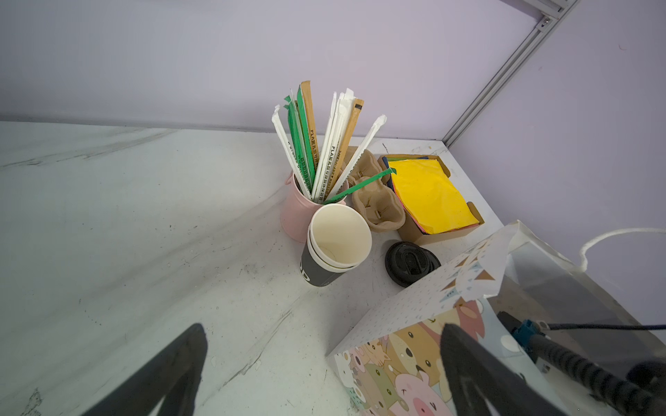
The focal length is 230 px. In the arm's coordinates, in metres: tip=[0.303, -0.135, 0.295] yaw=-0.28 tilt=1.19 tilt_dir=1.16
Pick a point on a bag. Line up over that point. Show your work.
Bag: at (413, 323)
Going straight down, the gripper lands at: (259, 391)
Offset right in the image: about 0.088 m
Offset up in the image: about 0.026 m
Image right, in the arm's axes = (cos(yaw), sin(yaw)) = (cos(-0.28), sin(-0.28)) = (0.961, -0.276)
Image up, in the arm's axes = (-sin(yaw), cos(yaw)) = (0.276, 0.961)
Move = offset right * image right + offset up * image up = 0.088 * (0.961, -0.276) + 0.026 * (0.276, 0.961) = (0.092, 0.001) m
New position = tip + move = (0.303, -0.135) + (0.092, 0.001) = (0.395, -0.134) m
Length of the move = sqrt(0.092^2 + 0.001^2) = 0.092 m
Already lined up (within 0.02 m)? 0.092 >= 0.02, so no
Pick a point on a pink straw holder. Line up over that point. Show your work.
Pink straw holder: at (295, 212)
Going straight down, the gripper lands at: (259, 391)
Offset right in the image: about 0.010 m
Offset up in the image: about 0.214 m
Image right, in the arm's axes = (cos(yaw), sin(yaw)) = (cos(-0.28), sin(-0.28)) = (0.961, -0.276)
Image up, in the arm's axes = (-sin(yaw), cos(yaw)) = (0.276, 0.961)
Move = offset right * image right + offset up * image up = 0.010 * (0.961, -0.276) + 0.214 * (0.276, 0.961) = (0.069, 0.203) m
New position = tip + move = (0.303, -0.135) + (0.069, 0.203) = (0.372, 0.068) m
Length of the move = sqrt(0.069^2 + 0.203^2) = 0.214 m
Already lined up (within 0.02 m)? 0.214 >= 0.02, so no
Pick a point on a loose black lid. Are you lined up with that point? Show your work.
Loose black lid: at (410, 263)
Going straight down, the gripper lands at: (259, 391)
Offset right in the image: about 0.248 m
Offset up in the image: about 0.185 m
Image right, in the arm's axes = (cos(yaw), sin(yaw)) = (cos(-0.28), sin(-0.28)) = (0.961, -0.276)
Image up, in the arm's axes = (-sin(yaw), cos(yaw)) = (0.276, 0.961)
Move = offset right * image right + offset up * image up = 0.248 * (0.961, -0.276) + 0.185 * (0.276, 0.961) = (0.289, 0.109) m
New position = tip + move = (0.303, -0.135) + (0.289, 0.109) = (0.592, -0.026) m
Length of the move = sqrt(0.289^2 + 0.109^2) = 0.309 m
Lined up (within 0.02 m)? 0.309 >= 0.02, so no
